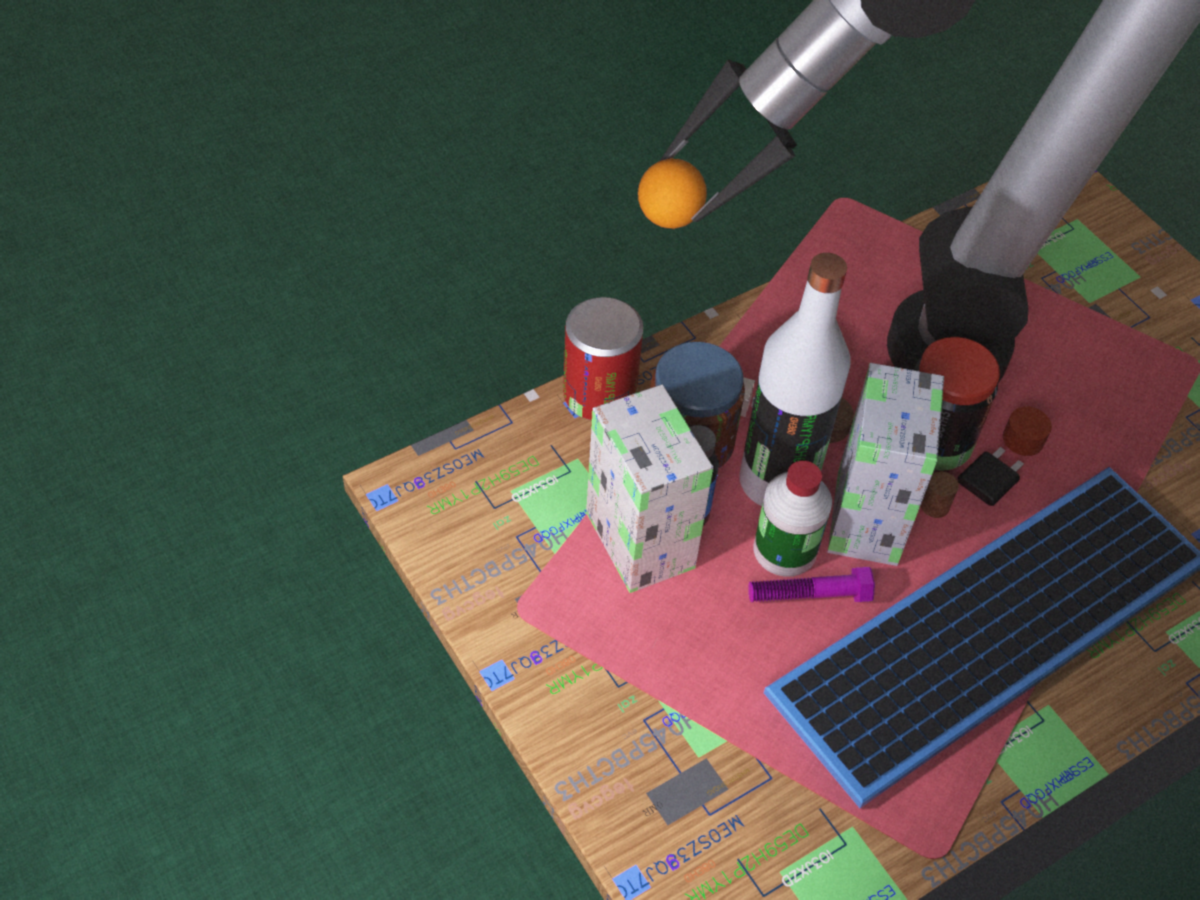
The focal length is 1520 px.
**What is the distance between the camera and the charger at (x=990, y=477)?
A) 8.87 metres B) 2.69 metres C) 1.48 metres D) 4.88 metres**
C

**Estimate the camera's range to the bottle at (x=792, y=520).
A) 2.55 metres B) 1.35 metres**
B

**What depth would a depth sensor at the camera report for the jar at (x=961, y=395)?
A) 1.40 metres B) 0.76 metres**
A

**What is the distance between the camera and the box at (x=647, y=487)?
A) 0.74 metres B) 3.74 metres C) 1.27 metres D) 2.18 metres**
C

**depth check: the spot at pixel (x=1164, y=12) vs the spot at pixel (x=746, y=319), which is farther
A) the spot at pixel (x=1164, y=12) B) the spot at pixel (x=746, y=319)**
B

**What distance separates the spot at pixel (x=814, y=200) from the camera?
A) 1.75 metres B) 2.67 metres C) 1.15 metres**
B

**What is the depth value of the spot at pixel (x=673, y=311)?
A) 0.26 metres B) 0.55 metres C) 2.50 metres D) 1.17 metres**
C

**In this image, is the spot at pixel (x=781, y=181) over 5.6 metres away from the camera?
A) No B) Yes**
A

